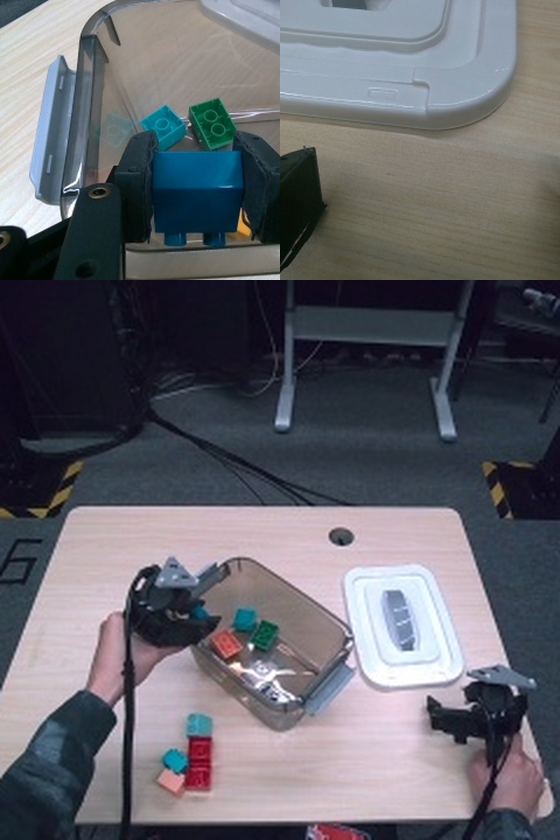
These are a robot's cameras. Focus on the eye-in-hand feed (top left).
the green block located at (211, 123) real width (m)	0.035
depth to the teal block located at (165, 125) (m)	0.243
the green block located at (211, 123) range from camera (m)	0.236
